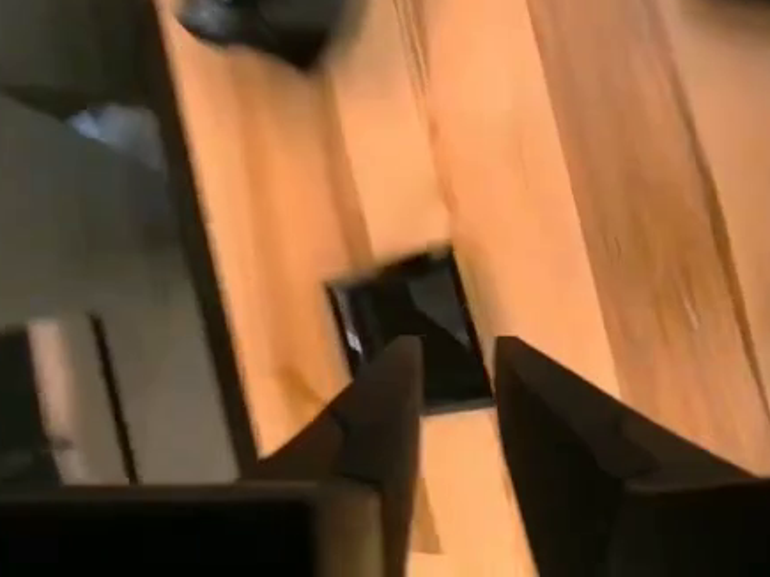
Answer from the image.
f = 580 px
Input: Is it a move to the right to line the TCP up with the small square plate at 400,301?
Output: no
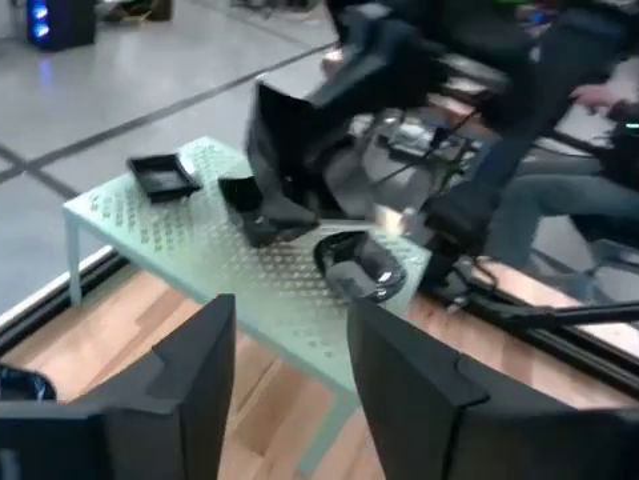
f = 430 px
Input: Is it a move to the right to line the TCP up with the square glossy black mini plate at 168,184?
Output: no
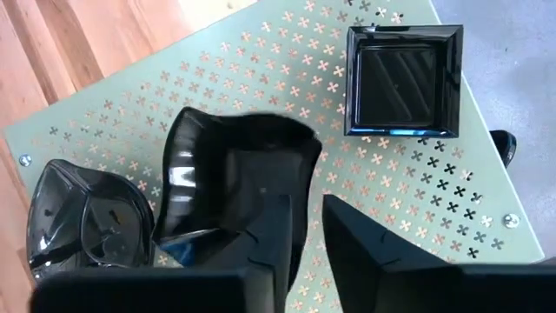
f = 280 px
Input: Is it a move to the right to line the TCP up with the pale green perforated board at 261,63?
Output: no
